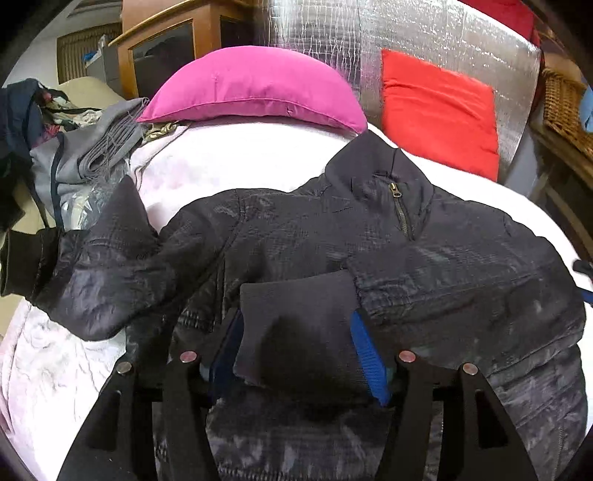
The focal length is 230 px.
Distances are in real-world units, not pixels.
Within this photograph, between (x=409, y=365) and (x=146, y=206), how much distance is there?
40.8 centimetres

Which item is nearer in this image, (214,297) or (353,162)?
(214,297)

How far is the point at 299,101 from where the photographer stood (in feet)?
0.881

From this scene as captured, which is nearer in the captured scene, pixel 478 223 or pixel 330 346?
pixel 330 346

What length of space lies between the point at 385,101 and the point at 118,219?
2.085ft

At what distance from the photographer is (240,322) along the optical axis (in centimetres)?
10.8

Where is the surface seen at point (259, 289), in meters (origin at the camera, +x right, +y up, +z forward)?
(-0.025, -0.024, 0.155)

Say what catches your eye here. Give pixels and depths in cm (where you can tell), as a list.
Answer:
- wicker basket [563, 103]
- red cushion [437, 115]: 43.1 cm
- pink pillow [251, 88]: 26.5 cm
- silver foil headboard [408, 37]
- black padded jacket [371, 259]

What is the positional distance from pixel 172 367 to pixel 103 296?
0.111m

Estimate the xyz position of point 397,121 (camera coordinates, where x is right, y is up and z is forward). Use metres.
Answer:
(0.251, 0.332, 0.456)

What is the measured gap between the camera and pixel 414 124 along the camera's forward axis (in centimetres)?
44.6

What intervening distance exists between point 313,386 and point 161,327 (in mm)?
109

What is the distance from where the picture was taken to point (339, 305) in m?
0.144

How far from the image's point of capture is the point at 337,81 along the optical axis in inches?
11.90

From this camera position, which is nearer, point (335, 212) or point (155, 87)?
point (335, 212)

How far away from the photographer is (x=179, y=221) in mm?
228

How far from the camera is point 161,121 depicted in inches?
12.02

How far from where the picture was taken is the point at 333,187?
0.943 ft
